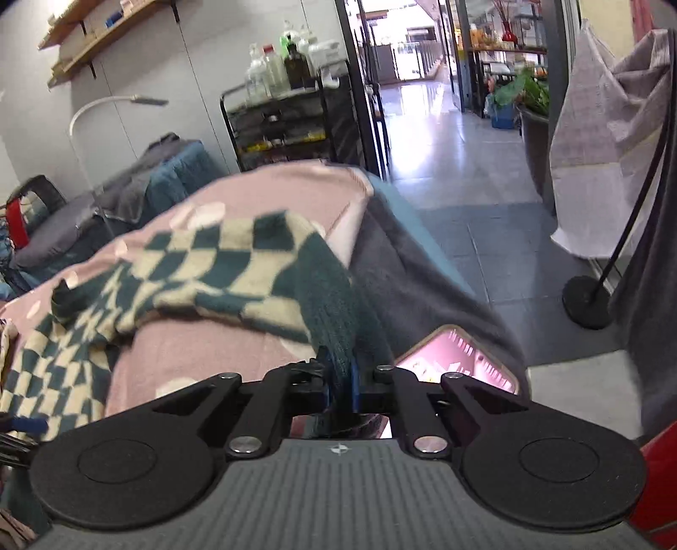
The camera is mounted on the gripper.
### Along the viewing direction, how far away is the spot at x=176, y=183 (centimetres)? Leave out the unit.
107.3

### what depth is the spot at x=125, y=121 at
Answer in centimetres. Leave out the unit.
132.0

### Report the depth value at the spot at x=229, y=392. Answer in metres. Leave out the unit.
0.078

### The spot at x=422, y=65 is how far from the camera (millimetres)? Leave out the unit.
3680

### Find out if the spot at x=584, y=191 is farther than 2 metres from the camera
nope

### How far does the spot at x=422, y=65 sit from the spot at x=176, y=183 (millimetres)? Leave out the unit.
4105

